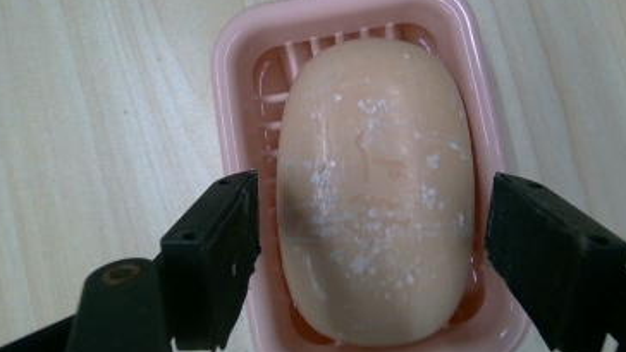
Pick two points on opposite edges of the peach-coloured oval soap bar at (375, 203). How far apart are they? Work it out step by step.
Real span ≈ 9.1 cm
Edges: (375, 40), (375, 345)
Apparent span = 345 − 40 = 305 px
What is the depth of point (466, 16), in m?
0.116
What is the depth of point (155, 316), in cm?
5.4
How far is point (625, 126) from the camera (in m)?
0.143
